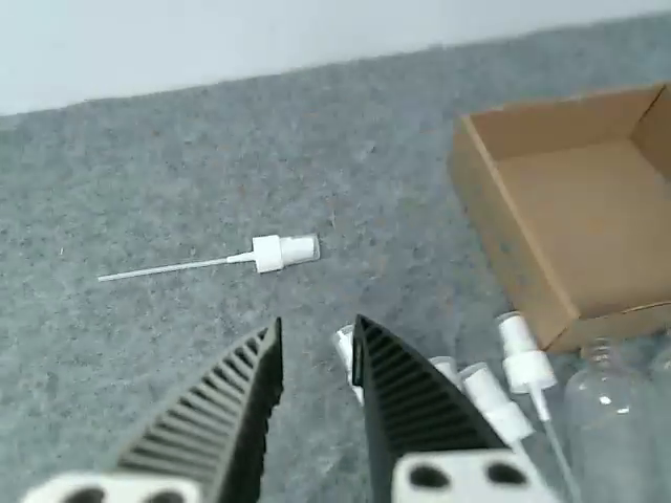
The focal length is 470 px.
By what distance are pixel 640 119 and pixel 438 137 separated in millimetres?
150

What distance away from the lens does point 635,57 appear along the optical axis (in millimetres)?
432

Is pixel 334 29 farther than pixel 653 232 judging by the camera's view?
Yes

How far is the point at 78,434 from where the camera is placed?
0.243 m

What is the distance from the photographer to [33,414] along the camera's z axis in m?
0.250

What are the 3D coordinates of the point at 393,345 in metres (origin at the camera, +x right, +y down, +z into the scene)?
(0.014, 0.021, 0.113)

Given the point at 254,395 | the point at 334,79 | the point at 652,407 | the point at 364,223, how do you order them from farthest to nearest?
the point at 334,79 → the point at 364,223 → the point at 652,407 → the point at 254,395

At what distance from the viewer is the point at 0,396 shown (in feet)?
0.840

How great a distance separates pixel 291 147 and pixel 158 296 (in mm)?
150

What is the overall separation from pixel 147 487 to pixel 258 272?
0.223 m

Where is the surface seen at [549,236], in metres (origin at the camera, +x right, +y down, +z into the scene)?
(0.146, -0.013, 0.322)

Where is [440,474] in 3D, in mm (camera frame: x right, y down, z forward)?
(17, 34, 73)

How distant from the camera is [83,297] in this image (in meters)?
0.286

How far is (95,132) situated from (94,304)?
155 mm

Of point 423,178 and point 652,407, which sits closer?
point 652,407

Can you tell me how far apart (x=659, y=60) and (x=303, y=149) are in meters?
0.343

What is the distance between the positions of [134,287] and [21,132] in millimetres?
187

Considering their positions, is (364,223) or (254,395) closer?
(254,395)

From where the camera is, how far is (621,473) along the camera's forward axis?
0.225 m

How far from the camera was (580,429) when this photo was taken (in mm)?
236

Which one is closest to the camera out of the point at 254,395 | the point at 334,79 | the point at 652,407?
the point at 254,395

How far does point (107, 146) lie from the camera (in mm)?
359

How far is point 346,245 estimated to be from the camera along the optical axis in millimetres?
300
